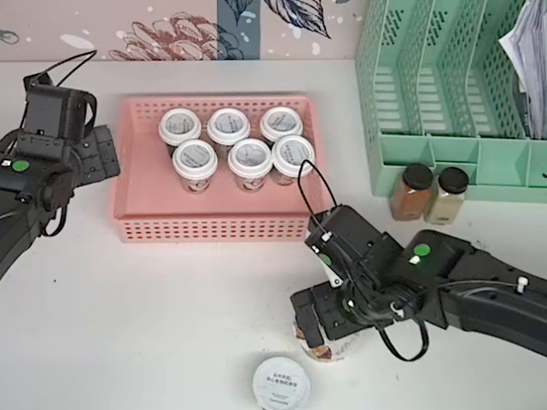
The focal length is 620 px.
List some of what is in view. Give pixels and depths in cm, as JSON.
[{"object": "papers in organizer", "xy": [527, 40], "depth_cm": 90.8}, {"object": "green plastic file organizer", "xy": [439, 88], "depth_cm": 119.8}, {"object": "orange spice bottle", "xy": [413, 199], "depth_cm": 95.9}, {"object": "beige spice bottle", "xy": [445, 204], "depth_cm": 96.4}]
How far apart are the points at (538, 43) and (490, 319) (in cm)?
53.2
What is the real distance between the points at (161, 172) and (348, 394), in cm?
45.7
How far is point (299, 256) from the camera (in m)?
0.975
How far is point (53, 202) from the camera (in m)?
0.603
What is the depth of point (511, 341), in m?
0.535
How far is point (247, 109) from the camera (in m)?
1.095
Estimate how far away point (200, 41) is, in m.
1.243
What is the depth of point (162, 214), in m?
1.031
